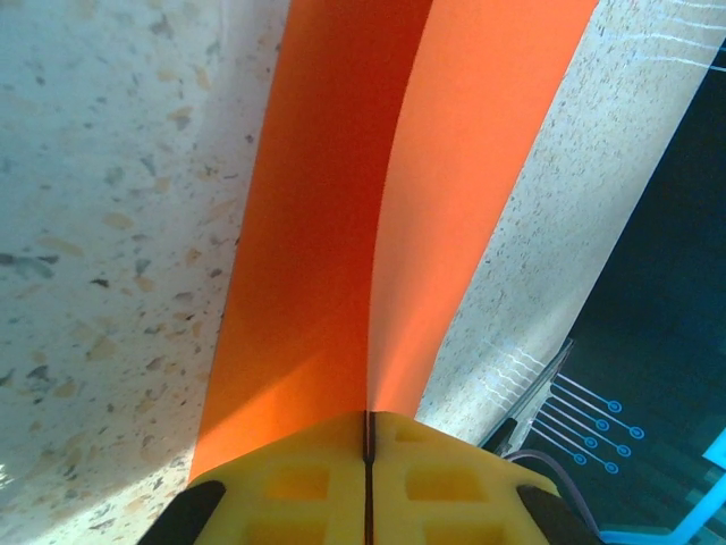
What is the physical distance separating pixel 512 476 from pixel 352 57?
0.214 feet

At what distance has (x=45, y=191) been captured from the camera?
48mm

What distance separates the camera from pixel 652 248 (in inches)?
21.39

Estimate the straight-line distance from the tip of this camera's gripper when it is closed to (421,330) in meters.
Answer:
0.06

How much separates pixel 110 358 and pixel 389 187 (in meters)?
0.06

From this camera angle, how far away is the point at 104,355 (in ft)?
0.21

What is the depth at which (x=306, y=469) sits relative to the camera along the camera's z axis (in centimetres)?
7.0

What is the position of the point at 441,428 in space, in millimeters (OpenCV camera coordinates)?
(45, 90, 253)

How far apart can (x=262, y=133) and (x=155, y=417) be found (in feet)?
0.17

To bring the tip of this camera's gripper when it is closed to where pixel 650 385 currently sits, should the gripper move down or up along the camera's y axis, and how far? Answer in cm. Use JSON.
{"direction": "down", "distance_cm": 11.5}

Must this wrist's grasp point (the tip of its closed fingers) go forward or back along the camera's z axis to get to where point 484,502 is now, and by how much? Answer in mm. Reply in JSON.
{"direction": "back", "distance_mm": 34}

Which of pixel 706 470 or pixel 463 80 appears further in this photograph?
pixel 706 470

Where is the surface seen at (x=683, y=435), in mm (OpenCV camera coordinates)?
(408, 208, 557)

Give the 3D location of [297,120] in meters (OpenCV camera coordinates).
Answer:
(-0.010, -0.023, 0.067)

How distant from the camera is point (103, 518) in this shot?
0.258ft

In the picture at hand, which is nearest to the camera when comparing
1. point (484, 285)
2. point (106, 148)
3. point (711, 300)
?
point (106, 148)

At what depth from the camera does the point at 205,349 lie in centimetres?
7.9

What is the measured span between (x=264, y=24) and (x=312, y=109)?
0.01 meters

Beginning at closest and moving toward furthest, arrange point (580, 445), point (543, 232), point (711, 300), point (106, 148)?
1. point (106, 148)
2. point (543, 232)
3. point (711, 300)
4. point (580, 445)

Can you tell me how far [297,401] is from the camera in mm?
93

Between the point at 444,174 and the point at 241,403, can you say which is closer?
the point at 241,403

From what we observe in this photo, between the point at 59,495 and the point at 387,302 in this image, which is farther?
the point at 387,302

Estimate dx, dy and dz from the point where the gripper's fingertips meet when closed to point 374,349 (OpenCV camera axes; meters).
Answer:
(0.002, -0.013, 0.029)

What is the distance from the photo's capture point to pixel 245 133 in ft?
0.21

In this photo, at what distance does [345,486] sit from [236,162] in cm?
4.9

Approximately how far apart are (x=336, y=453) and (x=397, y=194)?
5.5cm

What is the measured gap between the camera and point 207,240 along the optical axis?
6.8cm
